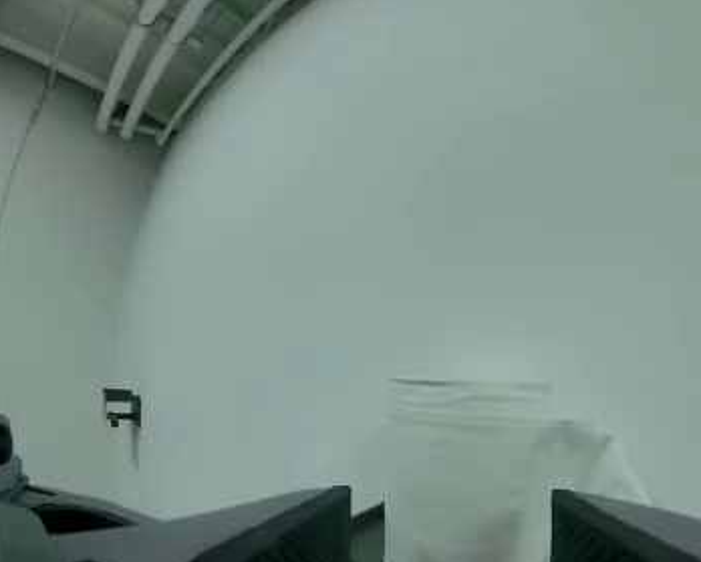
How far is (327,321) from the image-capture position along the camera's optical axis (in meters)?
0.30

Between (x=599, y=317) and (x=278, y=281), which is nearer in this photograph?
(x=599, y=317)

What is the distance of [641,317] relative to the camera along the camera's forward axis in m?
0.12

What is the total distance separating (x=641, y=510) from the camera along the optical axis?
0.121 feet

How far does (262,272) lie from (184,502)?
475 mm

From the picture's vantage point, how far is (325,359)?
291 millimetres

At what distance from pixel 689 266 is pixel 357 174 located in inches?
12.47

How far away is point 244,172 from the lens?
2.042ft

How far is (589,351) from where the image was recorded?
5.38 inches

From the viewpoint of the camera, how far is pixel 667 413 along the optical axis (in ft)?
0.31

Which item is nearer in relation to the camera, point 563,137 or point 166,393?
point 563,137

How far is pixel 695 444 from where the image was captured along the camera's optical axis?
7.7 cm

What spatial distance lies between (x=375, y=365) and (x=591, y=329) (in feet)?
0.55

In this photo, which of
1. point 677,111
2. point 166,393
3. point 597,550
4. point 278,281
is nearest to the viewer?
point 597,550

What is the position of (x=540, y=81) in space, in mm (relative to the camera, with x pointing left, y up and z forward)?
(-153, 189, 221)

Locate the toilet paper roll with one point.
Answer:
(464,478)

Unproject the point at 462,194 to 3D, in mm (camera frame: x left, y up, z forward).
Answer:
(-87, 73, 237)

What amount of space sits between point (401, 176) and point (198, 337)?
457mm

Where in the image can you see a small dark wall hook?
[119, 407]
